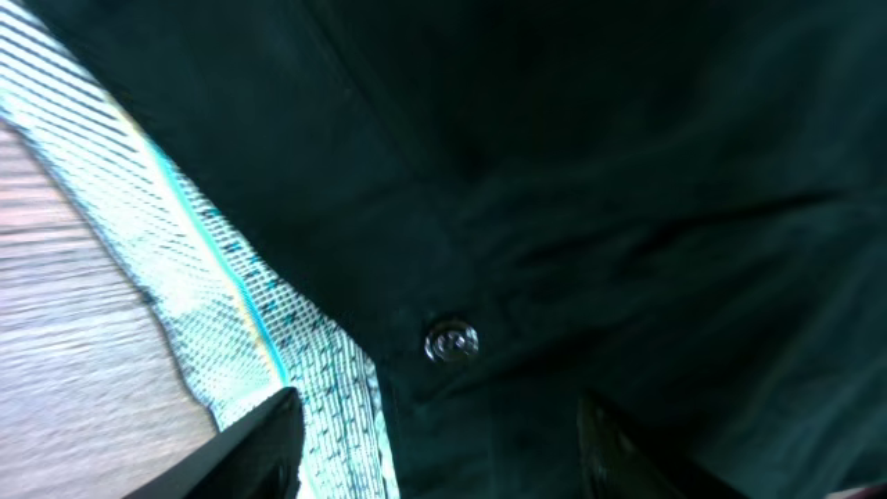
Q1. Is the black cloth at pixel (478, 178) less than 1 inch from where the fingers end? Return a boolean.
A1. False

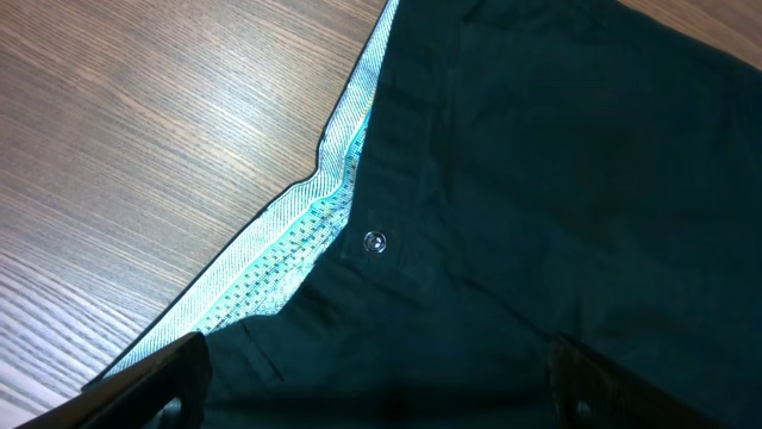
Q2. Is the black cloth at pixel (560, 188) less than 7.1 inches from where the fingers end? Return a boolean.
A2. False

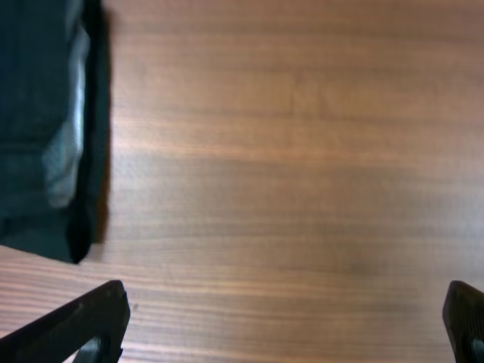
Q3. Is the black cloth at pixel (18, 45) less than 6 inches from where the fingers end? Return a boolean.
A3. False

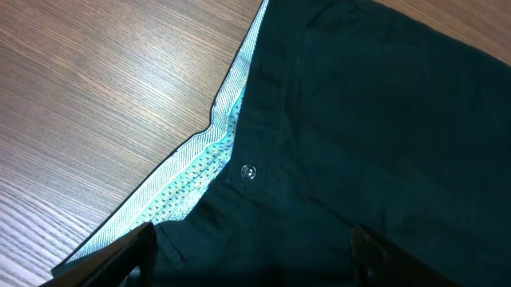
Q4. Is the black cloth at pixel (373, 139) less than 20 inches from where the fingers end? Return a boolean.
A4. True

